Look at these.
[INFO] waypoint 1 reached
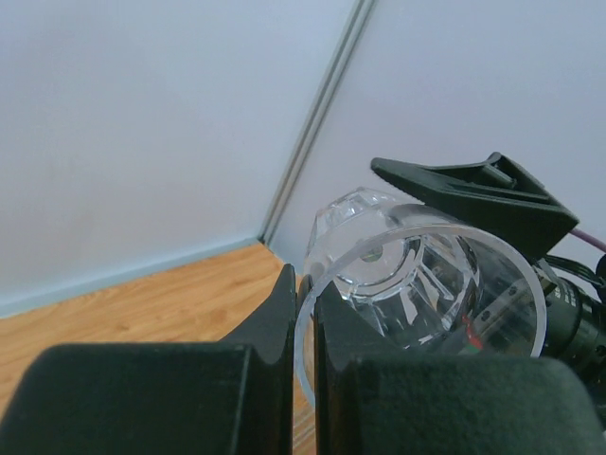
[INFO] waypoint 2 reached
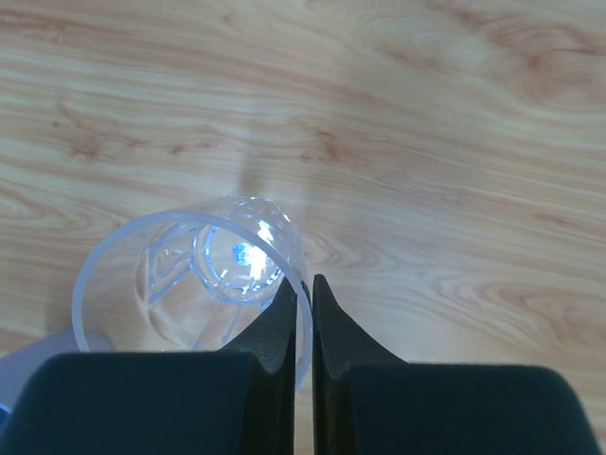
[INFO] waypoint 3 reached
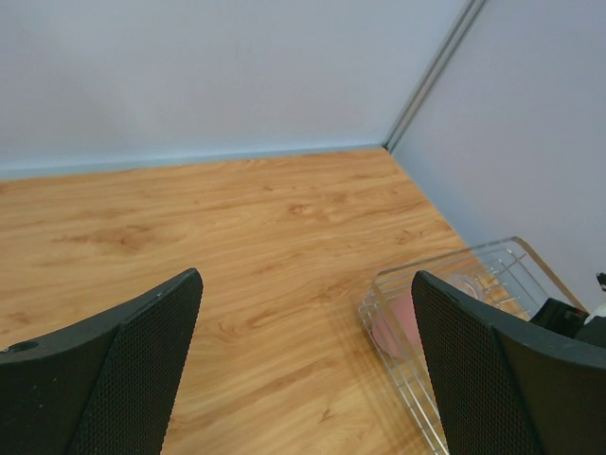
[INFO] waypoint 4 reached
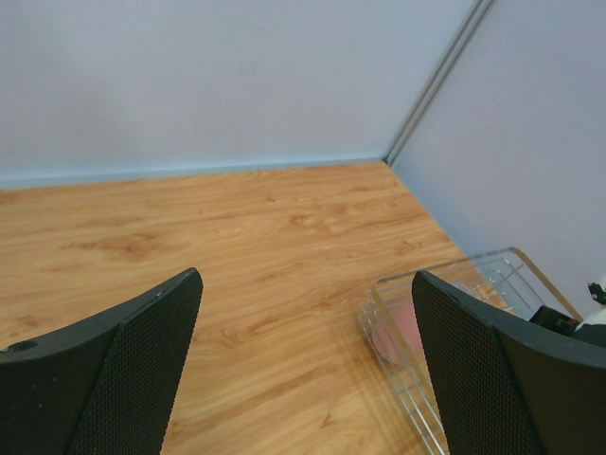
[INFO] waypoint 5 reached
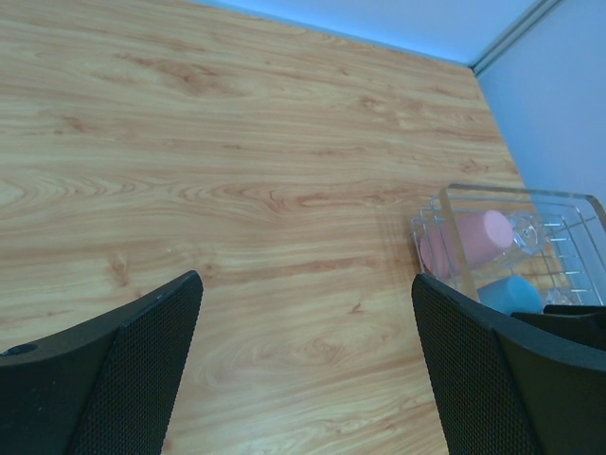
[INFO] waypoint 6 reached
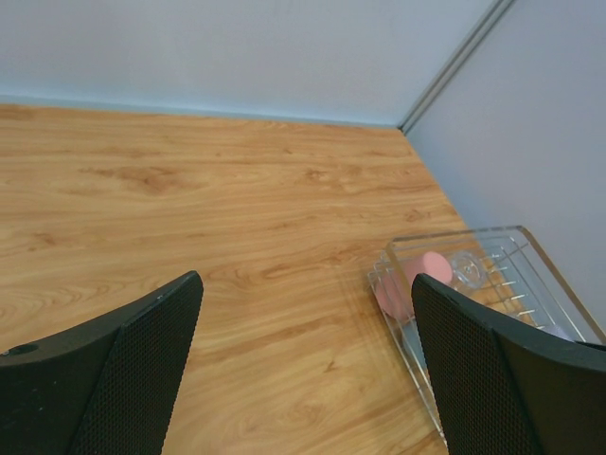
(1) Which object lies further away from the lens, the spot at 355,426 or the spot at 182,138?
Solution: the spot at 182,138
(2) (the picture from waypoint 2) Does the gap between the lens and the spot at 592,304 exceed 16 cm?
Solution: yes
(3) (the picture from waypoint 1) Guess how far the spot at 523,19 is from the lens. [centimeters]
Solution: about 56.9 cm
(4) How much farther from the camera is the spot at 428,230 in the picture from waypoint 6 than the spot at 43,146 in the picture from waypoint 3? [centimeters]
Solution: 22.0 cm
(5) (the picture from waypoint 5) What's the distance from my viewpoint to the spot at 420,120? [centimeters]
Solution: about 70.7 cm
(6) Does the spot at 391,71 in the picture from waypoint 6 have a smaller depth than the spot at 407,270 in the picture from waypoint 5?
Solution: no
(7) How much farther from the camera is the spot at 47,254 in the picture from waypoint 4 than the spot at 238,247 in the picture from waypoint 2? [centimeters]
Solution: 36.7 cm
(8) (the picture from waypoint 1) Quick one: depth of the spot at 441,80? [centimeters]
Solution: about 65.7 cm
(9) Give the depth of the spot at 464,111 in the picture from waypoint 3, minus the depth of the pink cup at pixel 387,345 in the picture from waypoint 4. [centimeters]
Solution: 29.8 cm
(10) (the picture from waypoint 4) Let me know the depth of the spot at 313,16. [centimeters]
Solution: about 63.1 cm
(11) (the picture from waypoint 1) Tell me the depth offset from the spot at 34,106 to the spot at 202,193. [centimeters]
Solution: about 28.9 cm
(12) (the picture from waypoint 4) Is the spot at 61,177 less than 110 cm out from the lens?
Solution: yes
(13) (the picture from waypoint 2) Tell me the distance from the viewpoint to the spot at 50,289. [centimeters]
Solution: about 29.8 cm
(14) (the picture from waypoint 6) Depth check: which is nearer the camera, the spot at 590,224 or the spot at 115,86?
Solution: the spot at 115,86
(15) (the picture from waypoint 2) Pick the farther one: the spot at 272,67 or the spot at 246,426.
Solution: the spot at 272,67
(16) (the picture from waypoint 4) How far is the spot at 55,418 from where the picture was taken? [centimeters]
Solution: about 6.5 cm
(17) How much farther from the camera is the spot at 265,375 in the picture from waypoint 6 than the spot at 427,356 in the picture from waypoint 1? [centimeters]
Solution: 43.5 cm
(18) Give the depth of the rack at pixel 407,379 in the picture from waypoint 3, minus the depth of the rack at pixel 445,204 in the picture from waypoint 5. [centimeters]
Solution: 9.2 cm
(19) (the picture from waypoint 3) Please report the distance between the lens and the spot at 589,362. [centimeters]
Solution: about 6.0 cm
